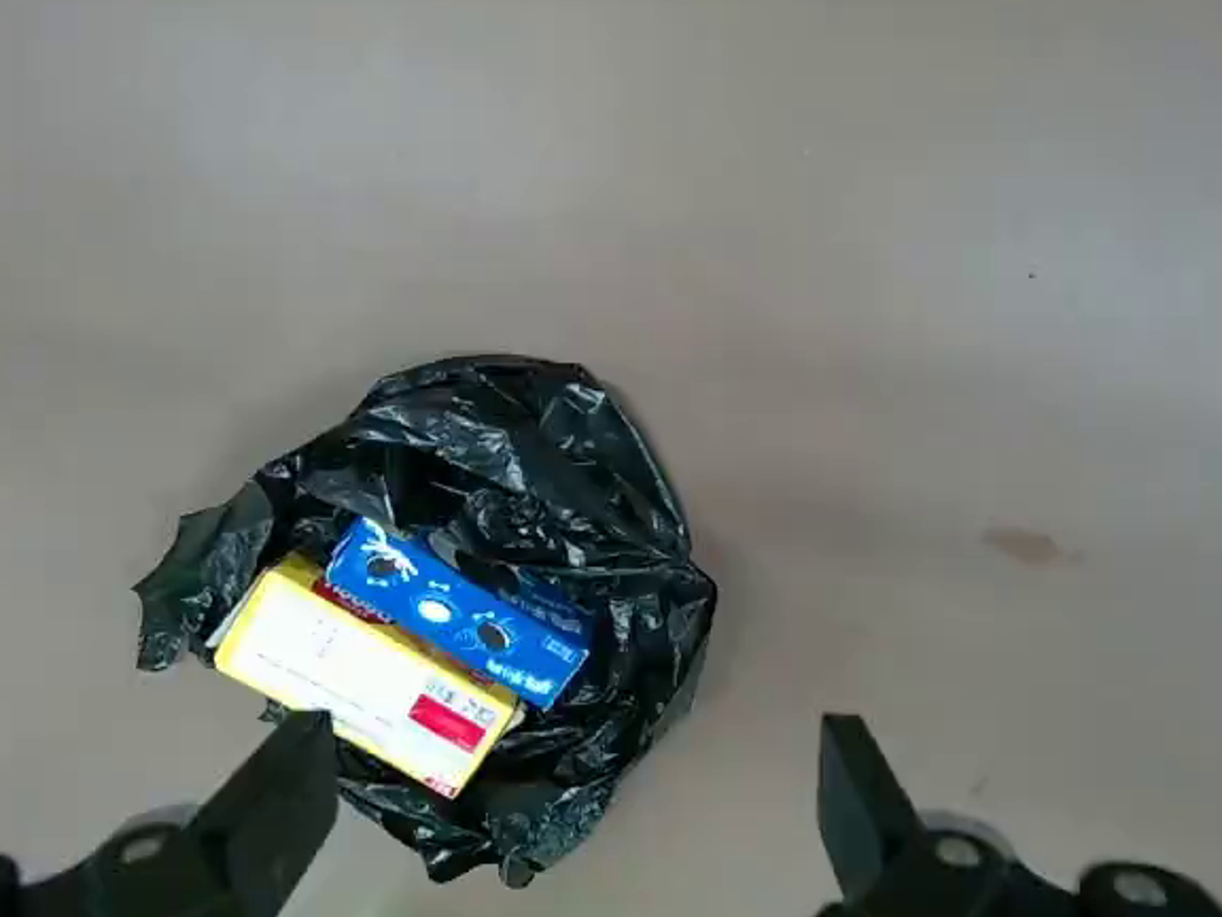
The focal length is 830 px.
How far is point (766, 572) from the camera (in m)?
0.600
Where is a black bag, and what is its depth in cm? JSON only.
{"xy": [582, 472], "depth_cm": 49.5}
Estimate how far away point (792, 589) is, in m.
0.603
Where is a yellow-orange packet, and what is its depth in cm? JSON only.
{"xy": [370, 671], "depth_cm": 58.5}
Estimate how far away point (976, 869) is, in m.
0.093
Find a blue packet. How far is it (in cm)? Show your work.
Pixel: (463, 608)
Edges: (339, 547), (578, 672)
Apparent size = sqrt((578 - 339)^2 + (672 - 547)^2) = 270 px
True size: about 17.9 cm
Depth = focal length * true size / apparent size = 830 * 17.9 / 270 = 55.0 cm
